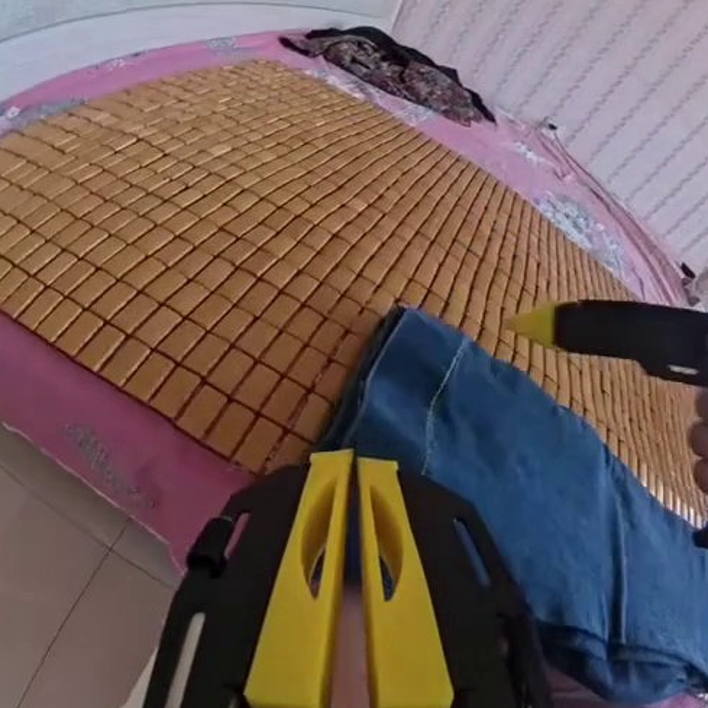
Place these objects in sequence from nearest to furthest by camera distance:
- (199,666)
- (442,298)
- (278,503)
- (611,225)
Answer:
(199,666) → (278,503) → (442,298) → (611,225)

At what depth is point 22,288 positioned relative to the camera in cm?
26.7

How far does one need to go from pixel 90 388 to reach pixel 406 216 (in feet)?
1.400

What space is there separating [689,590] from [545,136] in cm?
171.4

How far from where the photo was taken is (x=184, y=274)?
32.8 cm

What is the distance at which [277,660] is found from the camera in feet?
0.180

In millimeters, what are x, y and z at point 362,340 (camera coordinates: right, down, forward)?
(7, -12, 354)

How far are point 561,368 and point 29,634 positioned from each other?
878mm

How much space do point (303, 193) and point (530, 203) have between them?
0.578m

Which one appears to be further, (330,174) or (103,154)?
(330,174)

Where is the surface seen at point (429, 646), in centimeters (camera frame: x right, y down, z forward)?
(1.3, 5.0, 5.8)

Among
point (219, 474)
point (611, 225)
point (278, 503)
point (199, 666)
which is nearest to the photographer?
point (199, 666)

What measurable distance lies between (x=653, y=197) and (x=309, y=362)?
1.977 meters

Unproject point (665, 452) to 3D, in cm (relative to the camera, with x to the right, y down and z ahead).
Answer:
(47.2, 12.2, 49.6)

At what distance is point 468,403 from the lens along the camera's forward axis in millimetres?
311

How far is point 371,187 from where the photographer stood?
545mm

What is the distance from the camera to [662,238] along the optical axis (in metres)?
1.544

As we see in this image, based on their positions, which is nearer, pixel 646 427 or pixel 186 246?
pixel 186 246

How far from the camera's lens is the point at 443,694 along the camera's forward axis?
0.160 ft

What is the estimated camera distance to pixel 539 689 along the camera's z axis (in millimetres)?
49

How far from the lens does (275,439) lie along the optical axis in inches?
10.58

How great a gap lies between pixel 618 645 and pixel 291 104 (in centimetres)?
84.7

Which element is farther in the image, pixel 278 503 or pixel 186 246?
pixel 186 246
